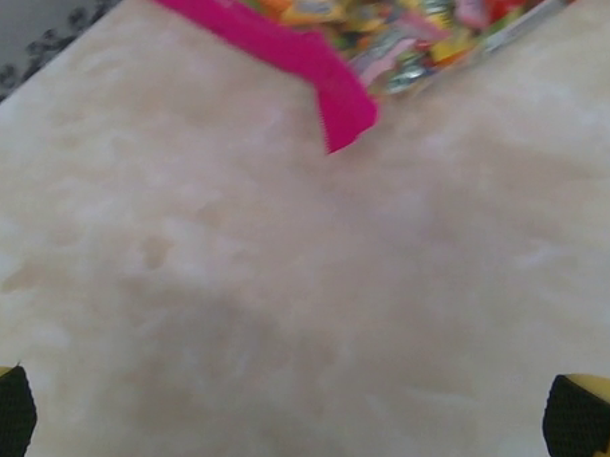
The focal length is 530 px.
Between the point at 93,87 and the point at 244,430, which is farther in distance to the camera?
the point at 93,87

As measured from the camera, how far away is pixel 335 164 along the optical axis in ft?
0.70

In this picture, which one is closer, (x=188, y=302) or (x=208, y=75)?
(x=188, y=302)

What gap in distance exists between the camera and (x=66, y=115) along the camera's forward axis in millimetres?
226

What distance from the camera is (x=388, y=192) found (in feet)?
0.67

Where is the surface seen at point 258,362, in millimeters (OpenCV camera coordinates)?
(-15, 43, 170)

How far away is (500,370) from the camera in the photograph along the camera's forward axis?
0.556 ft

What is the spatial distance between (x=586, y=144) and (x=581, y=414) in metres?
0.16

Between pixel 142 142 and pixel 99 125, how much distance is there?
0.075ft

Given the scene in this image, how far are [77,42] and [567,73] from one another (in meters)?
0.23

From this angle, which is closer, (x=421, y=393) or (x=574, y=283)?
(x=421, y=393)

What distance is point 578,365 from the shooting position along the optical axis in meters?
0.17

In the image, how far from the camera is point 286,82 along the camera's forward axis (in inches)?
9.30

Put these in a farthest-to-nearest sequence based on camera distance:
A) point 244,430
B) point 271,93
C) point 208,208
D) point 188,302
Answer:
point 271,93, point 208,208, point 188,302, point 244,430

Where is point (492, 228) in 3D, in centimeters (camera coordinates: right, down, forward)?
(6.9, 0.0, 19.7)

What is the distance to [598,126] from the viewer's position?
0.22 metres

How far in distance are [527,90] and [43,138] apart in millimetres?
212

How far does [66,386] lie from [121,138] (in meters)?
0.10

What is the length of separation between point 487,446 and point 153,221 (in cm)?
13.4

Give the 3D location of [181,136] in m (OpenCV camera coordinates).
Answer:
(-0.052, -0.039, 0.220)

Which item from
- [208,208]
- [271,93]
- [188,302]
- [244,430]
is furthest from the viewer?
[271,93]

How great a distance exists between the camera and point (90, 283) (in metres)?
0.18

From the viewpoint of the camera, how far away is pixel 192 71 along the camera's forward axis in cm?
24.0
